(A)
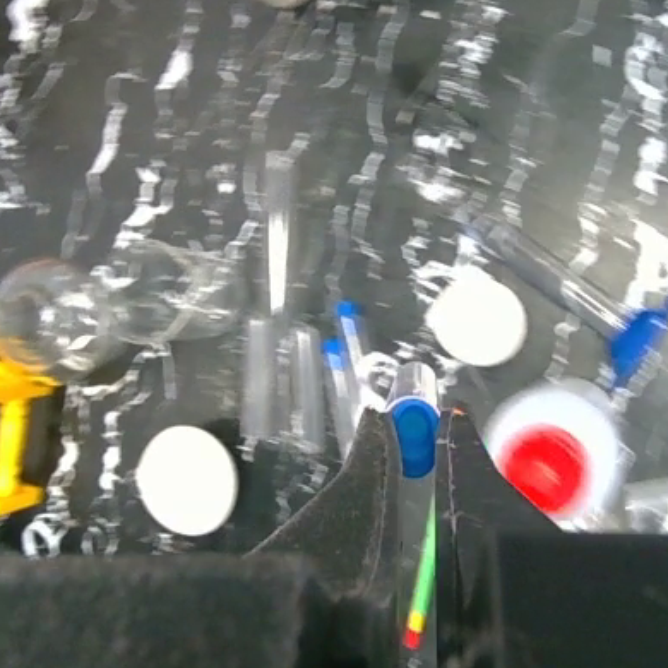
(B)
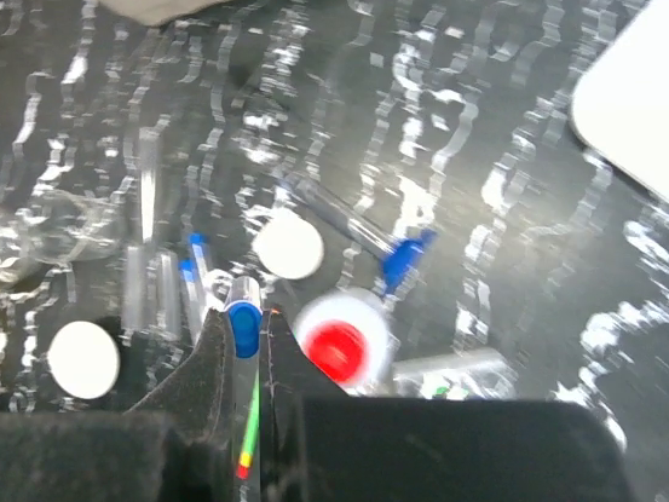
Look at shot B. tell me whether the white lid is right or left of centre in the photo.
Left.
